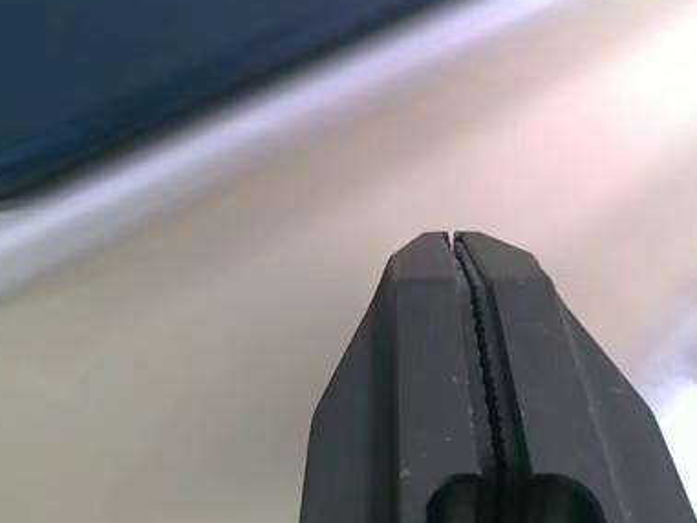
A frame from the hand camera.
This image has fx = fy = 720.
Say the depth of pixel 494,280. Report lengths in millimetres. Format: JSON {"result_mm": 76}
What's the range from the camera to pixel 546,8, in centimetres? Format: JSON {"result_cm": 13.4}
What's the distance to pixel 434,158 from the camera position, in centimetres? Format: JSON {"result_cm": 12.5}
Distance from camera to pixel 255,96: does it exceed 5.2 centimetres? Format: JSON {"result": true}
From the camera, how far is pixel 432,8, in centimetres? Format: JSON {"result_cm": 11.7}
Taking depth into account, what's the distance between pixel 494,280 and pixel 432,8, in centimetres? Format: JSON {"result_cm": 6.1}
